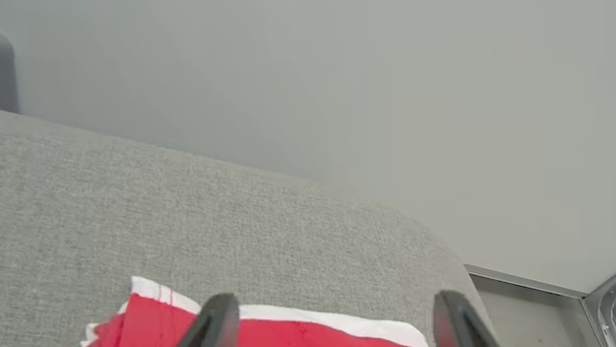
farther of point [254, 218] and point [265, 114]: point [265, 114]
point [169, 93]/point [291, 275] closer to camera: point [291, 275]
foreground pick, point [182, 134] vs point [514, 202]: point [182, 134]
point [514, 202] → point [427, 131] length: 21.2 cm
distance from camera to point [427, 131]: 63.2 cm
